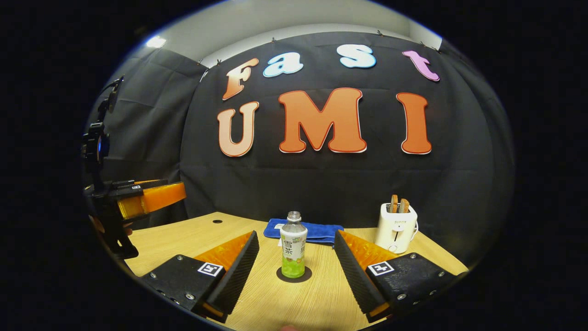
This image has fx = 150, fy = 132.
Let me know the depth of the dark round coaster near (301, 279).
25.0 cm.
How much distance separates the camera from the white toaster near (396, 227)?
28.9 cm.
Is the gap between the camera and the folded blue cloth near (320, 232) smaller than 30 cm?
No.
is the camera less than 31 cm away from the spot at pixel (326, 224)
No.
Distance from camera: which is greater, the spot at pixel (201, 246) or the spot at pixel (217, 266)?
The spot at pixel (201, 246).
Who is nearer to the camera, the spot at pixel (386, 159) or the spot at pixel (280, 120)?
The spot at pixel (386, 159).
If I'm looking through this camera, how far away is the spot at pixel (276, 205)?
61.5 cm.
